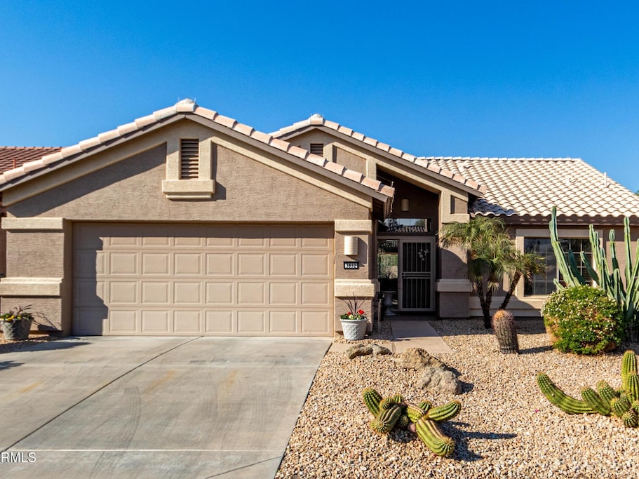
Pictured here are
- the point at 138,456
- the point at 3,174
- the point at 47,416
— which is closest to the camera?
the point at 138,456

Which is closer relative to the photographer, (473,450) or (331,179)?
(473,450)

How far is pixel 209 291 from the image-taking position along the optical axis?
35.5 feet

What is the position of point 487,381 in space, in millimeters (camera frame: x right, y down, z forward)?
(2358, 1994, 7174)

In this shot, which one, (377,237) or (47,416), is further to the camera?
(377,237)

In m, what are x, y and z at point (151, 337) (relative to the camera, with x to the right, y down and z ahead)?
(-3.52, 2.06, 10.71)

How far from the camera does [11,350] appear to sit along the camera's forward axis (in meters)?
9.28

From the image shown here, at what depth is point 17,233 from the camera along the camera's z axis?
34.7ft

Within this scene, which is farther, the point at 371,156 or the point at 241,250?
the point at 371,156

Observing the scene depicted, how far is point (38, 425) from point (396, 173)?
10585 millimetres

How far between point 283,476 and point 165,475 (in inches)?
40.0

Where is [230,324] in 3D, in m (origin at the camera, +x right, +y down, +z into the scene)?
(-1.89, 1.80, 10.84)

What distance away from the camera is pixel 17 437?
5196 mm

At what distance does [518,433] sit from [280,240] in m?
6.51

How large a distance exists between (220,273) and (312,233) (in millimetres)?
2136

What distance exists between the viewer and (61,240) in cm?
1051

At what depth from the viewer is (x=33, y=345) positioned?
9725 millimetres

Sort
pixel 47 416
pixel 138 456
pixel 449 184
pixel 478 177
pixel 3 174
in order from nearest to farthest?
1. pixel 138 456
2. pixel 47 416
3. pixel 3 174
4. pixel 449 184
5. pixel 478 177

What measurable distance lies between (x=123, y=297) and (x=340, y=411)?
21.8 ft

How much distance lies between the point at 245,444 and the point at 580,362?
5.95 m

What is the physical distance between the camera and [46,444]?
5.04m

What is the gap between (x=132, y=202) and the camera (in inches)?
415

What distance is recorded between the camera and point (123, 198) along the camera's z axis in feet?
34.6
